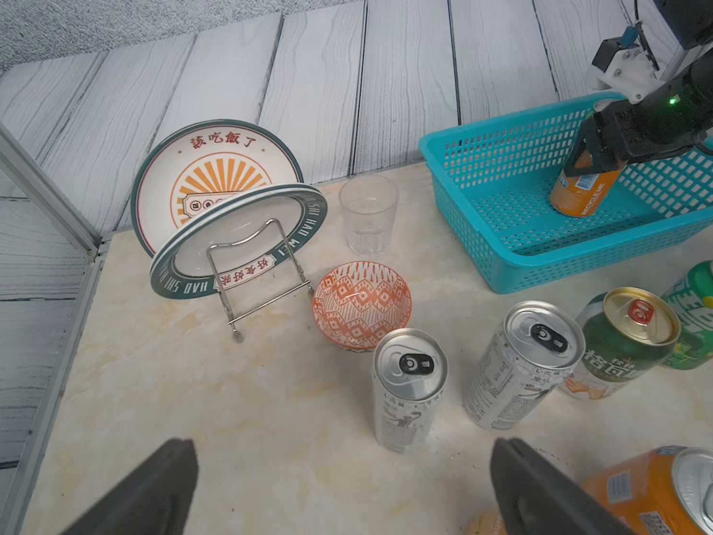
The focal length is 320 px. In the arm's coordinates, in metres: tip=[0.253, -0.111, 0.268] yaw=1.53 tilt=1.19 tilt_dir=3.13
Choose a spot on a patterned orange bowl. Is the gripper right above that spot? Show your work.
Patterned orange bowl: pixel (362, 299)
Spot straight below the gripper: (354, 528)
Error right in the picture ≈ 0.021 m
Error up in the picture ≈ 0.220 m
Picture right, in the arm's axes = (cos(yaw), sin(yaw)) = (cos(1.53), sin(1.53)) = (0.041, 0.999)
Picture up, in the arm's axes = (-sin(yaw), cos(yaw)) = (-0.999, 0.041)
Move = error right · picture right + error up · picture up = 0.021 · (0.041, 0.999) + 0.220 · (-0.999, 0.041) = (-0.219, 0.030) m
Target = tip + move = (0.253, -0.111) + (-0.219, 0.030) = (0.034, -0.081) m
Distance to move = √((-0.219)² + 0.030²) = 0.221 m
Lined up (within 0.02 m)? 0.221 ≥ 0.02, so no
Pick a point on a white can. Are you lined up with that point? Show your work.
White can: pixel (409, 360)
Spot straight below the gripper: (354, 528)
Error right in the picture ≈ 0.048 m
Error up in the picture ≈ 0.080 m
Picture right, in the arm's axes = (cos(yaw), sin(yaw)) = (cos(1.53), sin(1.53)) = (0.041, 0.999)
Picture up, in the arm's axes = (-sin(yaw), cos(yaw)) = (-0.999, 0.041)
Move = error right · picture right + error up · picture up = 0.048 · (0.041, 0.999) + 0.080 · (-0.999, 0.041) = (-0.078, 0.051) m
Target = tip + move = (0.253, -0.111) + (-0.078, 0.051) = (0.175, -0.060) m
Distance to move = √((-0.078)² + 0.051²) = 0.093 m
Lined up (within 0.02 m)? 0.093 ≥ 0.02, so no
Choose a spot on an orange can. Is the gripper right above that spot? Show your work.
Orange can: pixel (677, 490)
Spot straight below the gripper: (354, 528)
Error right in the picture ≈ 0.204 m
Error up in the picture ≈ 0.007 m
Picture right, in the arm's axes = (cos(yaw), sin(yaw)) = (cos(1.53), sin(1.53)) = (0.041, 0.999)
Picture up, in the arm's axes = (-sin(yaw), cos(yaw)) = (-0.999, 0.041)
Move = error right · picture right + error up · picture up = 0.204 · (0.041, 0.999) + 0.007 · (-0.999, 0.041) = (0.001, 0.204) m
Target = tip + move = (0.253, -0.111) + (0.001, 0.204) = (0.254, 0.093) m
Distance to move = √(0.001² + 0.204²) = 0.204 m
Lined up (within 0.02 m)? 0.204 ≥ 0.02, so no
